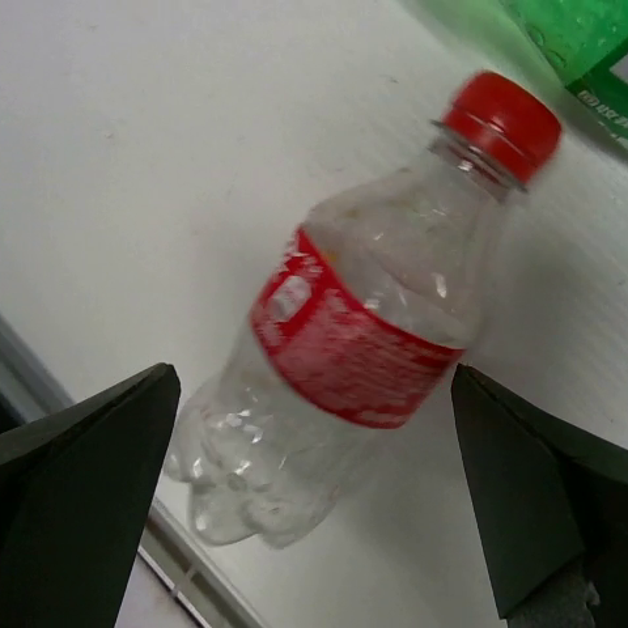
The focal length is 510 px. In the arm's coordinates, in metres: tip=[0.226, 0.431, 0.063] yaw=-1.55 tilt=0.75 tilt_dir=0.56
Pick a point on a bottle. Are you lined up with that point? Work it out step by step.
Bottle: pixel (369, 306)
Spot straight below the gripper: (314, 378)
Error right in the image: about 0.019 m
Error up in the image: about 0.026 m
Image right, in the arm's axes = (cos(yaw), sin(yaw)) = (cos(-1.55), sin(-1.55)) = (0.021, -1.000)
Image up, in the arm's axes = (-sin(yaw), cos(yaw)) = (1.000, 0.021)
Move = error right * image right + error up * image up = 0.019 * (0.021, -1.000) + 0.026 * (1.000, 0.021) = (0.026, -0.018) m
New position = tip + move = (0.226, 0.431) + (0.026, -0.018) = (0.252, 0.413) m
Length of the move = sqrt(0.026^2 + (-0.018)^2) = 0.032 m
Lined up (within 0.02 m)? 0.032 >= 0.02, so no
